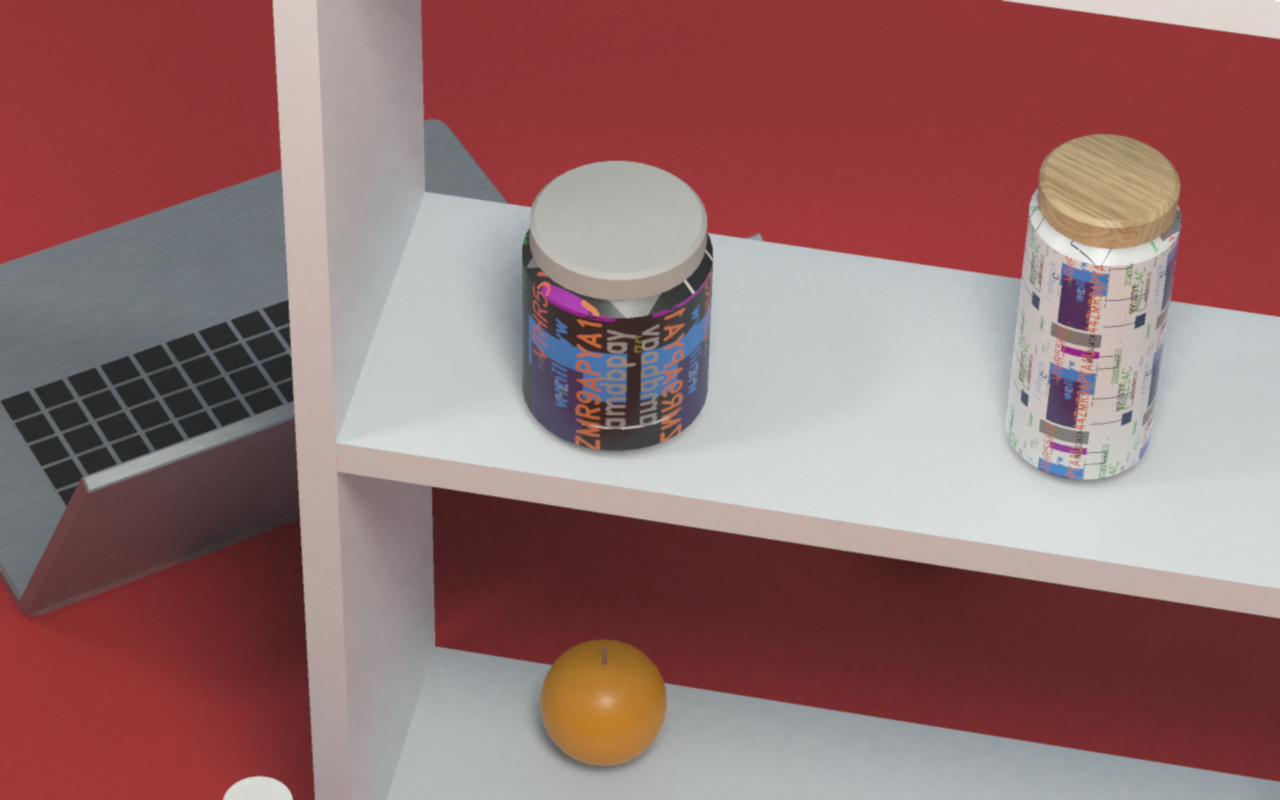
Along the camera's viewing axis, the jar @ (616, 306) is 5.7 feet out.
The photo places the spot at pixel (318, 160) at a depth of 5.5 feet.
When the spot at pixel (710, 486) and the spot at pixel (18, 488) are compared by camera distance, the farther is the spot at pixel (18, 488).
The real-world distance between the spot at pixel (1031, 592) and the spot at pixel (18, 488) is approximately 1.7 feet.
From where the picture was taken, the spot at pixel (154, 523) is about 6.8 feet away.
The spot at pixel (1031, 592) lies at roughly 7.1 feet from the camera.
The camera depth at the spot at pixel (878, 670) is 7.0 feet.
